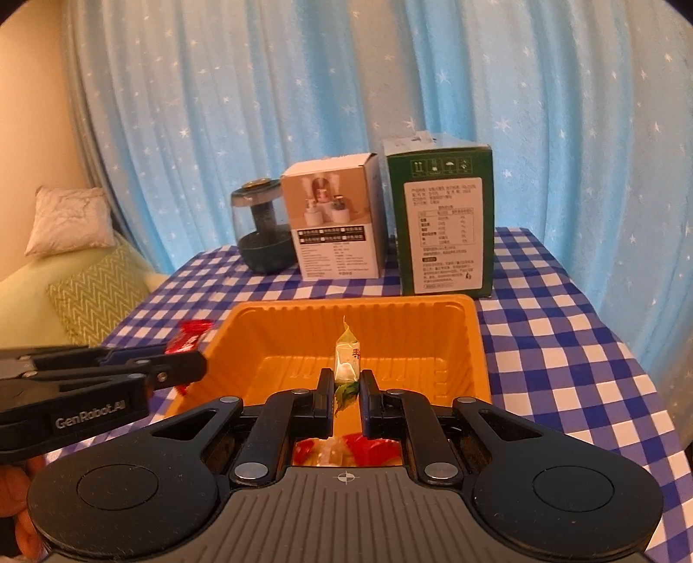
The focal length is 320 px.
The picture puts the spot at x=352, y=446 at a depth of 25.4 cm.
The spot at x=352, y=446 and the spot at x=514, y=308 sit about 28.1 cm from each other.
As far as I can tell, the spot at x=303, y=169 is 47.7 cm from the camera.
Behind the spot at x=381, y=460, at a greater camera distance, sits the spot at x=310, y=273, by 30.7 cm.
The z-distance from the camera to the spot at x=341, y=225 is 48.6 cm.
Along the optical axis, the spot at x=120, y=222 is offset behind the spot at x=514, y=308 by 82.9 cm.
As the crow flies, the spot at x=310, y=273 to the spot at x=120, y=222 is 124.3 cm.
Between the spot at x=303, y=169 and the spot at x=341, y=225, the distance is 10.9 cm.
